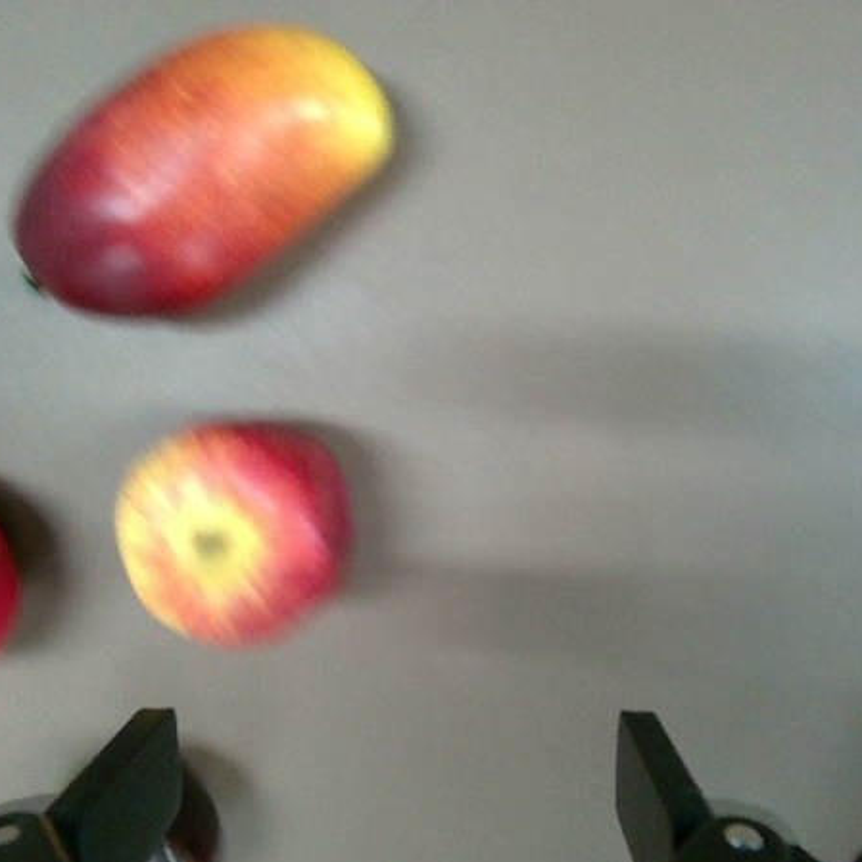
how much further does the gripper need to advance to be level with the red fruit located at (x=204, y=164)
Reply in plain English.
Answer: The red fruit located at (x=204, y=164): 55 millimeters.
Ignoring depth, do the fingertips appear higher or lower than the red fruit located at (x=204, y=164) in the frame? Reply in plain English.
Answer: The fingertips are lower in the frame.
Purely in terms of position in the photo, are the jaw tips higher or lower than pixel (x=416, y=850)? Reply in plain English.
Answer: The jaw tips are higher in the photo.
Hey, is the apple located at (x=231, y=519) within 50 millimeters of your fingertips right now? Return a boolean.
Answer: false
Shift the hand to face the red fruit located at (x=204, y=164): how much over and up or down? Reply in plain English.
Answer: Roughly 57 millimeters left and 143 millimeters up.
